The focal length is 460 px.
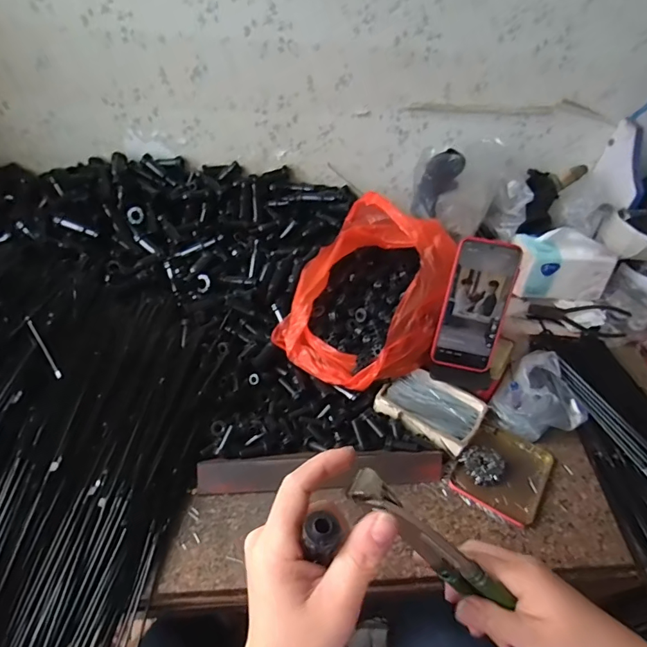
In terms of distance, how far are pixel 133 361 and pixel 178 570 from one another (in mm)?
251

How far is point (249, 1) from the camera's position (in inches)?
27.24

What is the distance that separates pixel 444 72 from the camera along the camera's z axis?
76.7 cm

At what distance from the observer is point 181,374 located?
1.820ft

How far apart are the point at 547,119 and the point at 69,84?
0.784 m

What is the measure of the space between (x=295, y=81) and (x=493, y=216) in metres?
0.395

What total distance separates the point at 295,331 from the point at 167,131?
1.405ft

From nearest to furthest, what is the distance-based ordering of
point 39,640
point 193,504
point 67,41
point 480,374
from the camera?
point 39,640 < point 193,504 < point 480,374 < point 67,41

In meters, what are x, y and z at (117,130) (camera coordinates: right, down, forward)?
(-0.336, -0.310, 0.783)

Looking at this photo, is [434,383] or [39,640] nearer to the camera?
[39,640]

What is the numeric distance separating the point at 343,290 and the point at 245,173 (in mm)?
333

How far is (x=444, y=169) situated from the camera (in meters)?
0.732

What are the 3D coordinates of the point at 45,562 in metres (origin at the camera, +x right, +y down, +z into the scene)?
(-0.256, 0.222, 0.397)

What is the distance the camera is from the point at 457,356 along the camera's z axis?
0.603m

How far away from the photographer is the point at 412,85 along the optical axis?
0.780 m

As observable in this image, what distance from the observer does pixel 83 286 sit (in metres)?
0.577

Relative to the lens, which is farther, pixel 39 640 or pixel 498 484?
pixel 498 484

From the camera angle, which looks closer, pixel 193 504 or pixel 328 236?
pixel 193 504

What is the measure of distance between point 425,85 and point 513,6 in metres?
0.150

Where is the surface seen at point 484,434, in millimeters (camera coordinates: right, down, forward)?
(214, 150, 595)

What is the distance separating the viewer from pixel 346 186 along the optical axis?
0.866 metres

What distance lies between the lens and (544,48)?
2.494 ft

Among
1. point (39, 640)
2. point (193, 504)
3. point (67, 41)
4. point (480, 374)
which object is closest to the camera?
point (39, 640)
